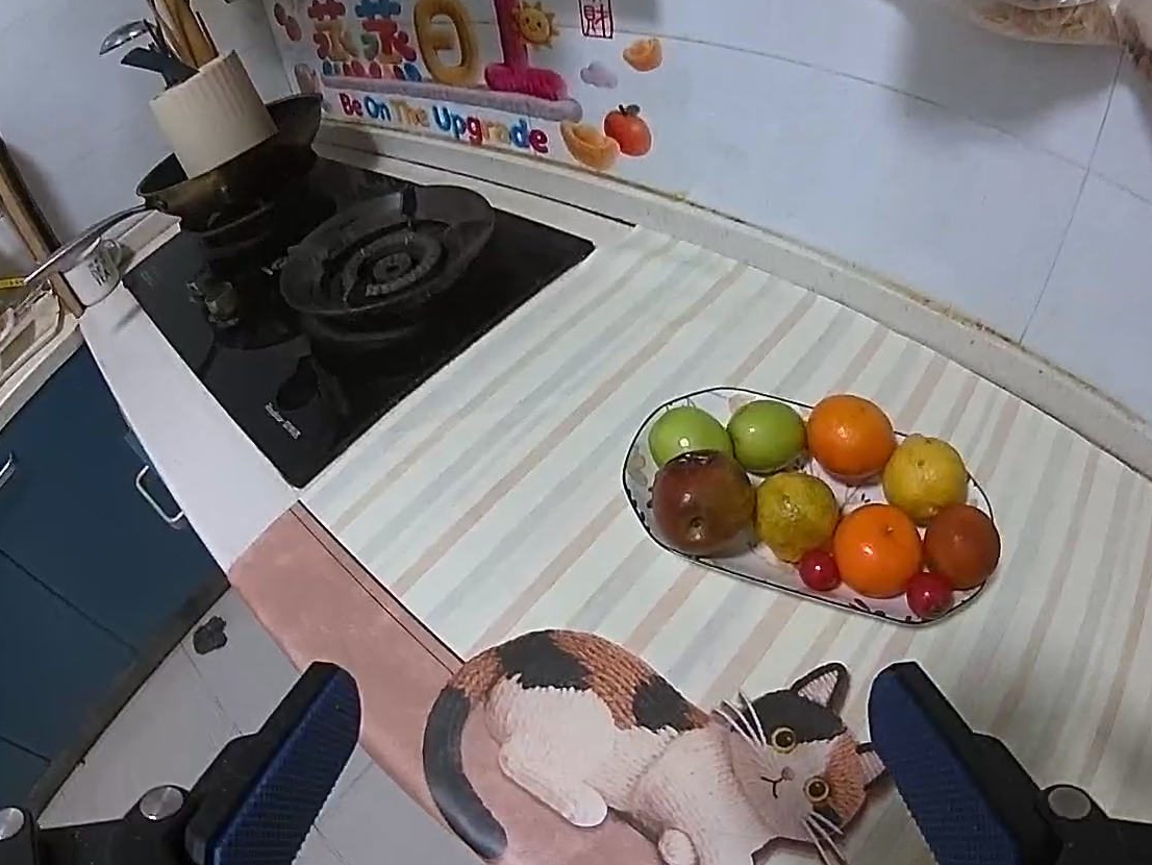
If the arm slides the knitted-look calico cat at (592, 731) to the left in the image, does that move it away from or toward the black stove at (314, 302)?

toward

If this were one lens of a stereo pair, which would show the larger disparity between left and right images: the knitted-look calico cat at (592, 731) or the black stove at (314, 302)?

the knitted-look calico cat

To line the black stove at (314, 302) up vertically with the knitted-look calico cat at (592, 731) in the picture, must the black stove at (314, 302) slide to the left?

no

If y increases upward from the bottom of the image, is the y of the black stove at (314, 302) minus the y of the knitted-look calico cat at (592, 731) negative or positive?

positive

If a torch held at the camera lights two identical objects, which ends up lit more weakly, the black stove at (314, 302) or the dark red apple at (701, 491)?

the black stove

